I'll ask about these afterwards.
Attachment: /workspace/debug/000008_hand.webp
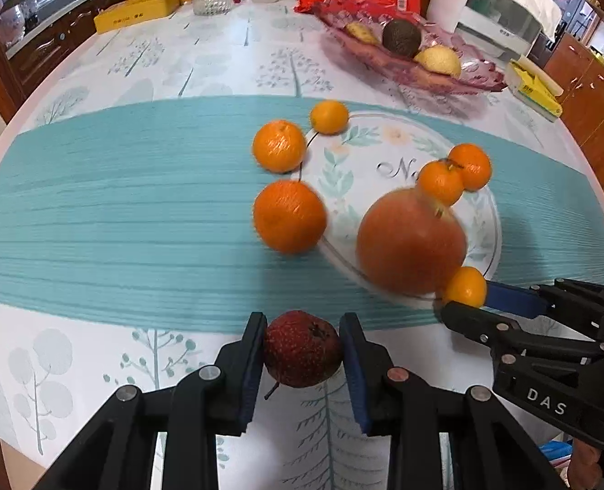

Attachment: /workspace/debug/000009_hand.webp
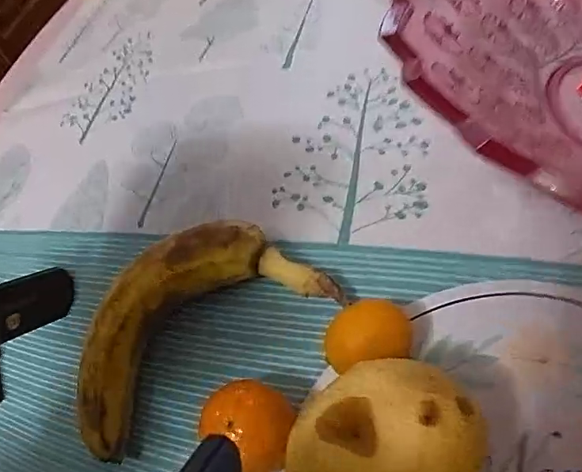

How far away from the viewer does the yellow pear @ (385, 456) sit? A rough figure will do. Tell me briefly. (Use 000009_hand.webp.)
Looks like 0.13 m.

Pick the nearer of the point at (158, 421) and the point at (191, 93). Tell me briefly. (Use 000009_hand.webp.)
The point at (158, 421), I think.

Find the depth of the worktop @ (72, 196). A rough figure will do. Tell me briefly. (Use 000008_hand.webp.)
The camera is 0.18 m from the worktop @ (72, 196).

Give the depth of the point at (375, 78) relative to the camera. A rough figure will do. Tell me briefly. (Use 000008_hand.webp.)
It's 0.30 m away.

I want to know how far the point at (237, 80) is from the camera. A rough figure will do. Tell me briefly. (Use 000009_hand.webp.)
About 0.33 m.

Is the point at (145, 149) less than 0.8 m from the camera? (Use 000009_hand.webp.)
yes

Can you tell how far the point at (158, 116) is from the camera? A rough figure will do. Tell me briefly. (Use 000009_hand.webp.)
0.34 m, roughly.

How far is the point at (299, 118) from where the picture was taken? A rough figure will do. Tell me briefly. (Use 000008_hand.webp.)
Approximately 0.25 m.

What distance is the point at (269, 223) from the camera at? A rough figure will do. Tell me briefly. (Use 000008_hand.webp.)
Maybe 0.16 m.

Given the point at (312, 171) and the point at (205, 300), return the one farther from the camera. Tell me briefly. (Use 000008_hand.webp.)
The farther one is the point at (312, 171).

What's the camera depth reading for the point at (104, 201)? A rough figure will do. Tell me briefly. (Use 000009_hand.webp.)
It's 0.31 m away.

